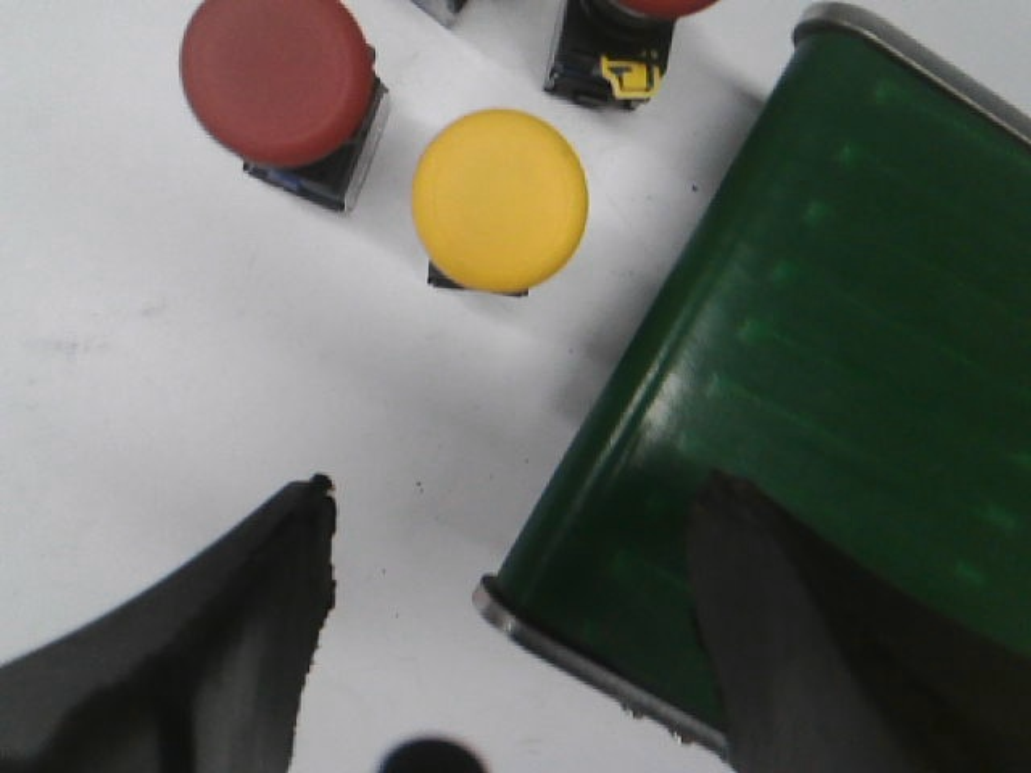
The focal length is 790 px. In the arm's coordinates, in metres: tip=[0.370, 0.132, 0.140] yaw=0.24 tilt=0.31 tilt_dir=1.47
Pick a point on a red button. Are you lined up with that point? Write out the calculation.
Red button: pixel (277, 71)
Where the gripper would land: (460, 429)
Gap right in the image ≈ -0.044 m
Gap up in the image ≈ 0.086 m
Image right, in the arm's axes = (cos(yaw), sin(yaw)) = (cos(0.24), sin(0.24)) = (0.971, 0.238)
Image up, in the arm's axes = (-sin(yaw), cos(yaw)) = (-0.238, 0.971)
Move = gap right · image right + gap up · image up = -0.044 · (0.971, 0.238) + 0.086 · (-0.238, 0.971) = (-0.063, 0.073) m
Target = tip + move = (0.370, 0.132) + (-0.063, 0.073) = (0.307, 0.205) m
Length of the move = √((-0.063)² + 0.073²) = 0.096 m
Lined up (within 0.02 m)? 0.096 ≥ 0.02, so no
